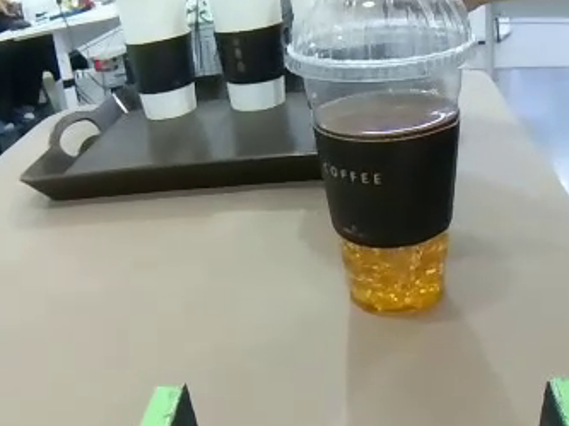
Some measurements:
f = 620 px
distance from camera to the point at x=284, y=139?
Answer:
23.4 inches
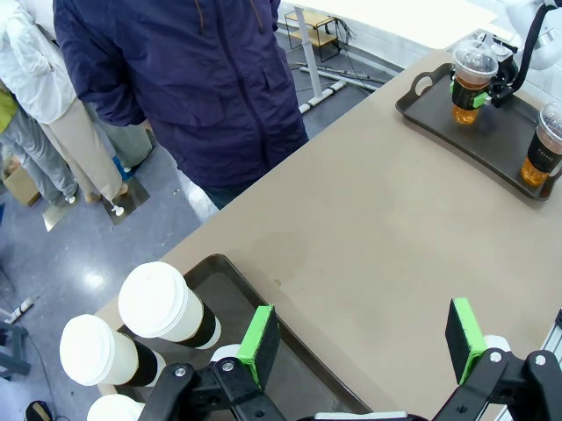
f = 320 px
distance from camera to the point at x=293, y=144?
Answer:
30.7 inches
